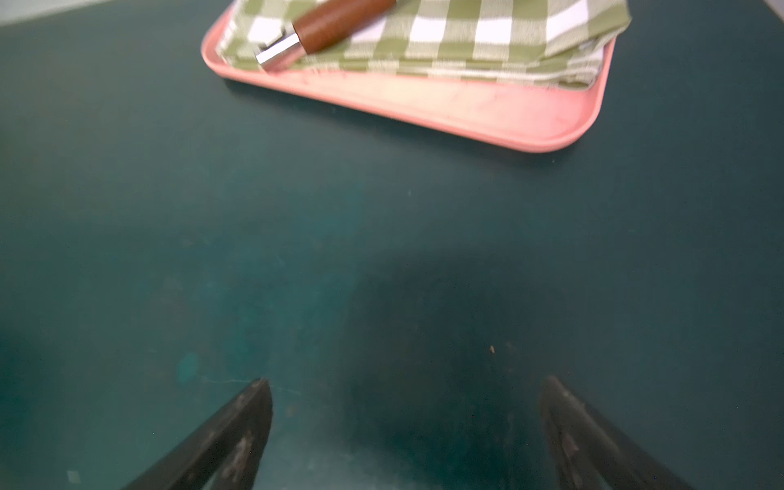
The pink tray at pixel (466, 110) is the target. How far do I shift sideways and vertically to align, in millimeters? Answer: Correction is 40 mm right and 78 mm up.
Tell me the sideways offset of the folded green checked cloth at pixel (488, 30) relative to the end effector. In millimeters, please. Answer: It's 61 mm right.
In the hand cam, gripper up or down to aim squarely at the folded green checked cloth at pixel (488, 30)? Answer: Needs to go up.
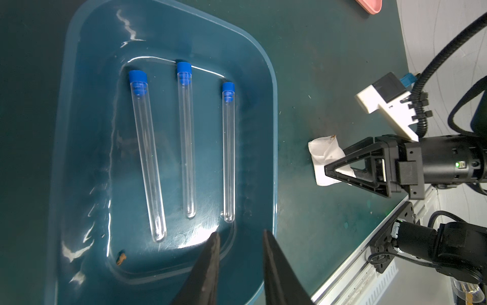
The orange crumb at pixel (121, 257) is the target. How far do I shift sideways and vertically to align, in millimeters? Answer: Correction is 112 mm left and 69 mm down.
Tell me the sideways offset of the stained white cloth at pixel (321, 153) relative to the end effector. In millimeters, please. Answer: It's 130 mm right.
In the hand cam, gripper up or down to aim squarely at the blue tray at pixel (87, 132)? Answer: Needs to go up.
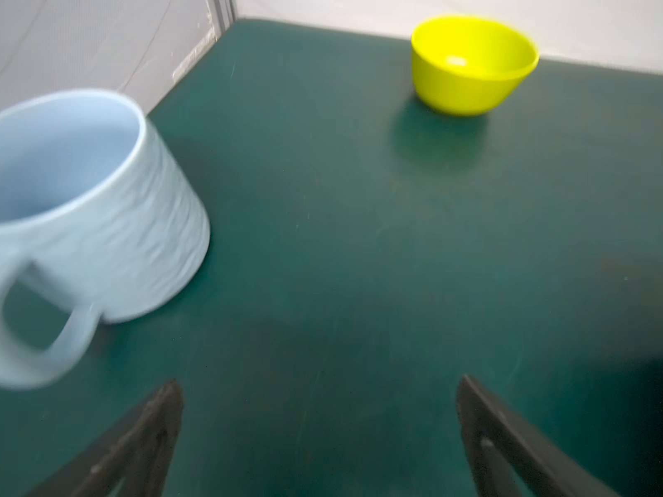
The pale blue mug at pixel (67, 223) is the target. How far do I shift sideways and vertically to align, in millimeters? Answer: Correction is 101 mm left and 44 mm up.
